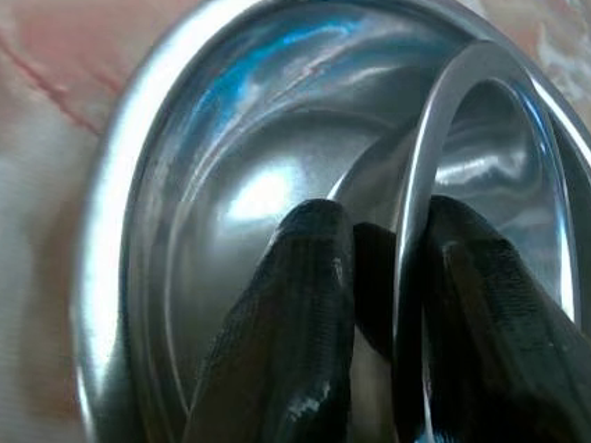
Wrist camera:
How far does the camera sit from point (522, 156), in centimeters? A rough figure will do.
16 cm
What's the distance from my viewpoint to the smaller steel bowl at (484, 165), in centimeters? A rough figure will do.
16 cm
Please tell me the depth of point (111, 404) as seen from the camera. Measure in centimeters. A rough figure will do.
11 cm
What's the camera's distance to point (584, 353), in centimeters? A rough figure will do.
6 cm
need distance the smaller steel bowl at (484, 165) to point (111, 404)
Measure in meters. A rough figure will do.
0.11 m
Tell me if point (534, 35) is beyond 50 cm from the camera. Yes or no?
no
